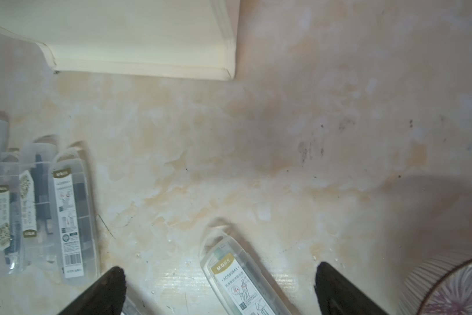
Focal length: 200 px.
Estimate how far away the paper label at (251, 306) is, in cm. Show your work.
Actual size ≈ 2.3 cm
Edges: (242, 314), (264, 298)
Size in the image = √((264 − 242)² + (314 − 298)²) = 27 px
Depth = focal length × actual size / size in the image = 200 × 2.3 / 27 = 17.0 cm
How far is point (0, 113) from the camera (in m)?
0.266
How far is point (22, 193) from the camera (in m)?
0.231
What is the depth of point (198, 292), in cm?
20.1
